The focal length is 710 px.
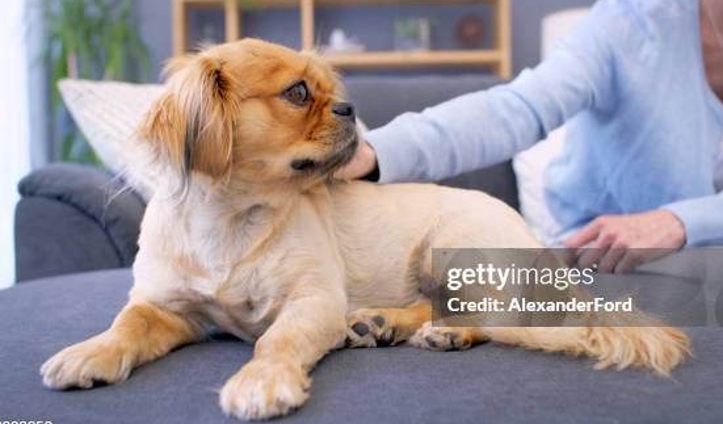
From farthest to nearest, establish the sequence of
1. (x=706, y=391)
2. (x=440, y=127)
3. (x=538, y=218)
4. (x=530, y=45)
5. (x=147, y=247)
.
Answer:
1. (x=530, y=45)
2. (x=538, y=218)
3. (x=440, y=127)
4. (x=147, y=247)
5. (x=706, y=391)

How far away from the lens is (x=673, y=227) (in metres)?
1.45

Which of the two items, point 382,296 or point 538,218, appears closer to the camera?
point 382,296

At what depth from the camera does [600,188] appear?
173 centimetres

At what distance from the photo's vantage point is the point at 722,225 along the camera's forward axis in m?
1.46

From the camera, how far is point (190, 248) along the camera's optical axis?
1.09 m

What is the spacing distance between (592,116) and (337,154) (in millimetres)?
846

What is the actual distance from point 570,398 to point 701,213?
797 millimetres

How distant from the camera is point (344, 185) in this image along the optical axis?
135cm

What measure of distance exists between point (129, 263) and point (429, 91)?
1.10 meters

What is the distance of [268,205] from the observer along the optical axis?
1.14 meters

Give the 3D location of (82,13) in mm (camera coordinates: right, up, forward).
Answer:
(-1439, 1020, 3650)

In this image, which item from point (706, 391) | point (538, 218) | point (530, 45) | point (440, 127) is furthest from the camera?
point (530, 45)

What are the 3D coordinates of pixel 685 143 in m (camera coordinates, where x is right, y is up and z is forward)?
(0.72, 0.15, 1.58)

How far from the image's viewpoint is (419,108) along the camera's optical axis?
227 centimetres

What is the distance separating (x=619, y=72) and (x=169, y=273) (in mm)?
1113

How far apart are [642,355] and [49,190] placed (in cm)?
137

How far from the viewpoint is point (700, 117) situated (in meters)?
1.58

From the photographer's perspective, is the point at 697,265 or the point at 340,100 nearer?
the point at 340,100

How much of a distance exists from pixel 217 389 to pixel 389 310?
37cm

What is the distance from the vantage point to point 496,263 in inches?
48.2

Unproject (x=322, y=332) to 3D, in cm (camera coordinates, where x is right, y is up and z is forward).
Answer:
(-6, -17, 100)

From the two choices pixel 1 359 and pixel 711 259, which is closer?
pixel 1 359
